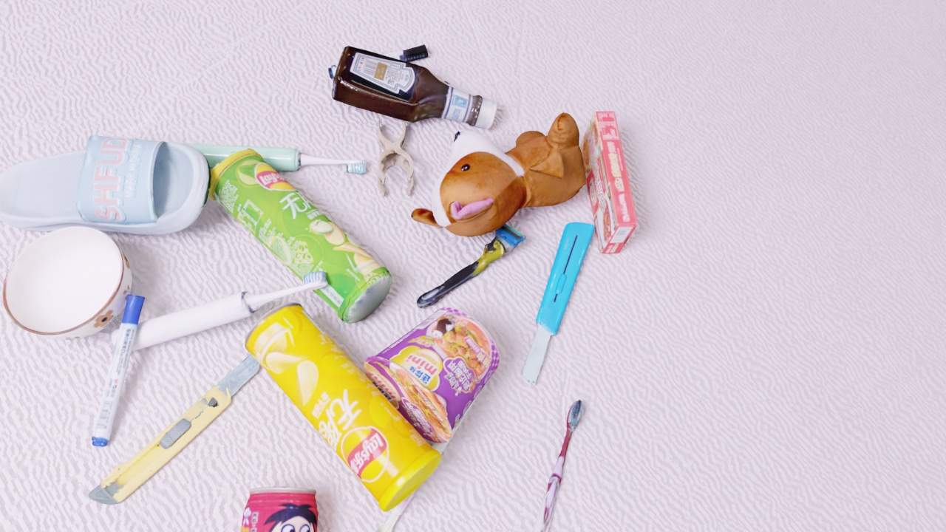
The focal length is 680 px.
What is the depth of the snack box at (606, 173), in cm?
79.1
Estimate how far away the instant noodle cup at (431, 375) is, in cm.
66.7
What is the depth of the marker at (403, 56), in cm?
85.8
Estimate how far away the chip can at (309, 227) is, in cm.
72.0
